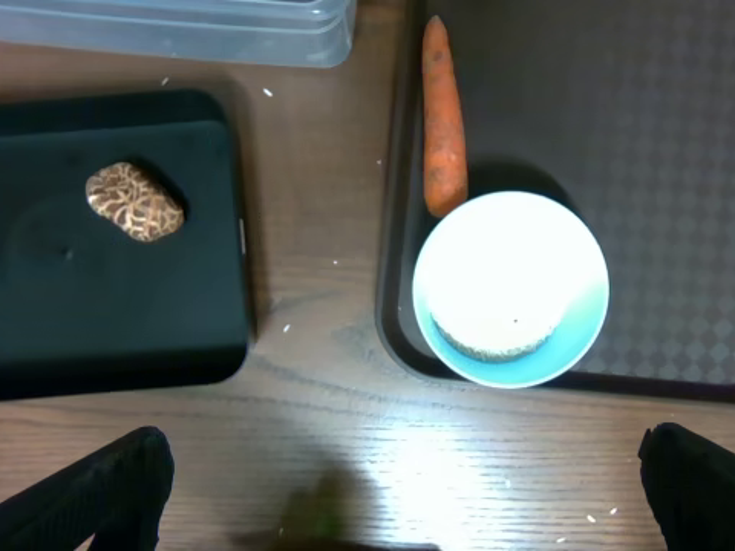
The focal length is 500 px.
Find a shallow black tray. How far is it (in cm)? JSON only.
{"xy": [6, 306], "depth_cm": 34.8}
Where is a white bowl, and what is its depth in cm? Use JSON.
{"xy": [510, 288], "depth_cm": 33.6}
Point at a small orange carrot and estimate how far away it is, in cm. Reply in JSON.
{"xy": [441, 114], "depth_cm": 32.5}
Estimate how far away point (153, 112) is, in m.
0.342
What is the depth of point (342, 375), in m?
0.354
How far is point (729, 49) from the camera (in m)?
0.348
